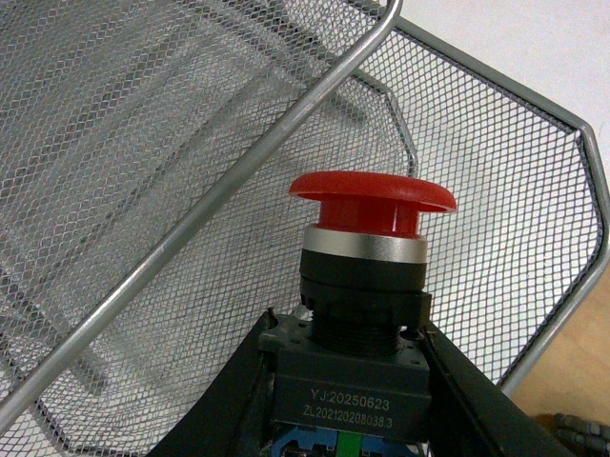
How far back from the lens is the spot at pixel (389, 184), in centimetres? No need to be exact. approx. 8 cm
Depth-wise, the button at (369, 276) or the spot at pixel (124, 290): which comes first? the button at (369, 276)
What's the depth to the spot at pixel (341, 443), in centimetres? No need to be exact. approx. 8 cm
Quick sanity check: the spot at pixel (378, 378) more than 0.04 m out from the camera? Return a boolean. true
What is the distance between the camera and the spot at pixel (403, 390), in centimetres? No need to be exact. approx. 7 cm
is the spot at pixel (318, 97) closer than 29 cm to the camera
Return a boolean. true
